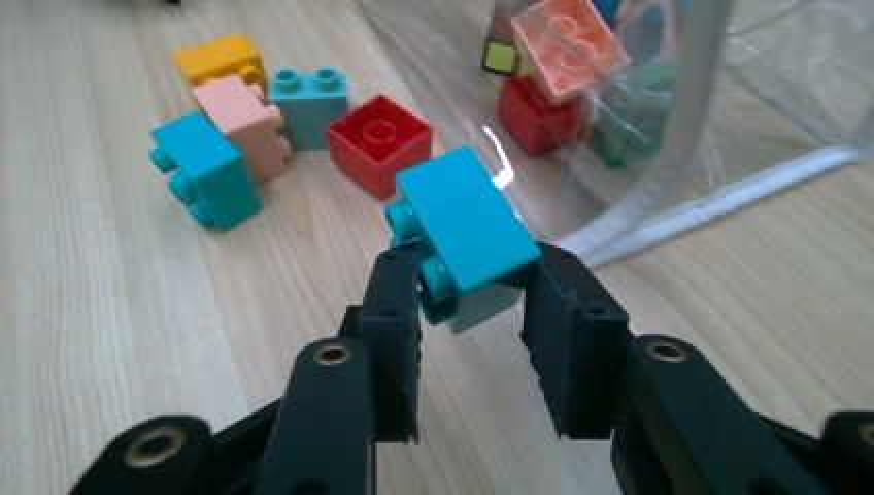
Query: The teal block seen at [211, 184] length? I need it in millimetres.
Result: 43 millimeters.
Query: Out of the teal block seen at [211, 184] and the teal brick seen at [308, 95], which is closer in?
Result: The teal block.
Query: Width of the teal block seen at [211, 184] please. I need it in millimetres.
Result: 27 millimeters.
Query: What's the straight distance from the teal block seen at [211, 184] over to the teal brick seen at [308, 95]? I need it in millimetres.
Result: 54 millimeters.
